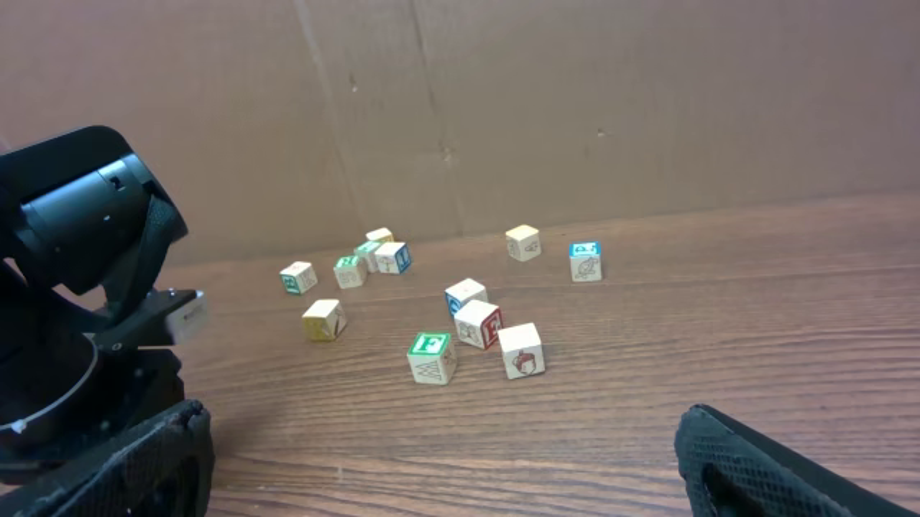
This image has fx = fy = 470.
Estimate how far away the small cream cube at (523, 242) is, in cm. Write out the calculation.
Physical size ~ 4.2 cm
Endpoints: (520, 225), (527, 260)
Size in the image = sqrt((527 - 520)**2 + (260 - 225)**2) = 36 px
Distance = focal length * physical size / size in the image = 470 * 4.2 / 36 = 54.8 cm
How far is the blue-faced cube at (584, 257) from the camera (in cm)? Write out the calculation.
Physical size ~ 3.8 cm
Endpoints: (584, 243), (586, 280)
Size in the image = sqrt((586 - 584)**2 + (280 - 243)**2) = 37 px
Distance = focal length * physical size / size in the image = 470 * 3.8 / 37 = 48.3 cm
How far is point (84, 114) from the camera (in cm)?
72.3
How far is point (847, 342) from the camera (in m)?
0.335
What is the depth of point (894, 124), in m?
0.498
